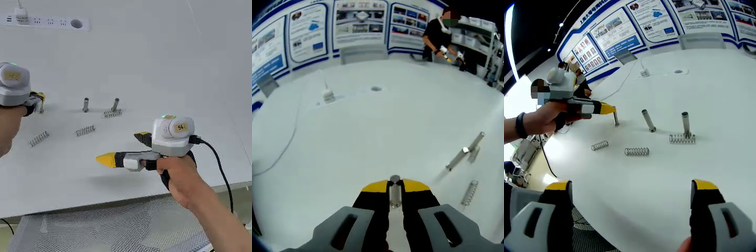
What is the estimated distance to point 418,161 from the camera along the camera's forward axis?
7.09 inches

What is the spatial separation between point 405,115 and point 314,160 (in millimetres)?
231

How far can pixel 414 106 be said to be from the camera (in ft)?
1.01

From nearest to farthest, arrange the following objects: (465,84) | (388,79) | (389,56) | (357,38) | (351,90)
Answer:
(351,90) → (388,79) → (465,84) → (357,38) → (389,56)

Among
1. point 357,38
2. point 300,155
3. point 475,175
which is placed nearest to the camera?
point 475,175

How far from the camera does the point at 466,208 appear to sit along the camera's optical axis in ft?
0.33

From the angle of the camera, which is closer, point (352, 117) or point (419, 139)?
point (419, 139)

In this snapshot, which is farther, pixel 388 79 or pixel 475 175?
pixel 388 79

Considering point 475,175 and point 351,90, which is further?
point 351,90

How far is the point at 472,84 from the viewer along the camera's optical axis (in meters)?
0.59

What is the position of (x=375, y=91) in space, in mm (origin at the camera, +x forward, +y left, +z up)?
(377, 10, 122)

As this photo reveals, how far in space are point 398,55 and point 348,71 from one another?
184.1cm

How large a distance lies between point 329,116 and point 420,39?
2606 mm

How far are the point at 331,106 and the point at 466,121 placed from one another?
0.41 m

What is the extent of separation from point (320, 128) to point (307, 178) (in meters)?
0.12

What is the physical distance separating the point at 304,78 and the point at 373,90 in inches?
24.01

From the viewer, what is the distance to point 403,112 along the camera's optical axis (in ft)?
0.93

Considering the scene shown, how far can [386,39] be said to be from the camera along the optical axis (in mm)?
1622

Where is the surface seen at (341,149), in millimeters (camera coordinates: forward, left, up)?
(204, 71, -44)

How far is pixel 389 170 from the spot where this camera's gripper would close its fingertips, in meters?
0.06

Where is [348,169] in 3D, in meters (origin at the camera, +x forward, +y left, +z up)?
(0.174, 0.052, -0.073)

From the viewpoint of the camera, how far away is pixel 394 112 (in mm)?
285

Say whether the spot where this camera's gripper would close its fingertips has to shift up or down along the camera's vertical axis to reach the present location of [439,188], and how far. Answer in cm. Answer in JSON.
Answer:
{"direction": "down", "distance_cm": 4.2}

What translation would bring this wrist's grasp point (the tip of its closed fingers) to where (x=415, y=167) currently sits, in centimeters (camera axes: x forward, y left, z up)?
(6.0, -4.4, -1.0)

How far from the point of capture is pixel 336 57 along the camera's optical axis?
1570mm

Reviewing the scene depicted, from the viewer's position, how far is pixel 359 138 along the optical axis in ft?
0.73

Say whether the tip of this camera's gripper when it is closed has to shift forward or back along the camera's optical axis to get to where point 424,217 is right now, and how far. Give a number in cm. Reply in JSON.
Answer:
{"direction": "back", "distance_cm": 6.9}
